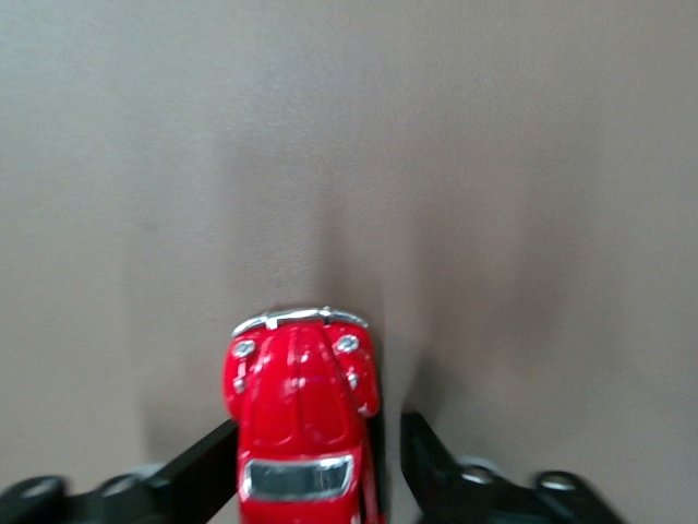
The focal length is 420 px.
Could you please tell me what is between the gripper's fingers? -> A red toy car
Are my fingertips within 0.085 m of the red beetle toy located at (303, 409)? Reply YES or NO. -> YES.
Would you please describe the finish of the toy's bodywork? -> The bodywork is smooth and glossy, with bright reflections on it.
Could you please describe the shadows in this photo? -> Soft, blurry shadows fall across the plain surface.
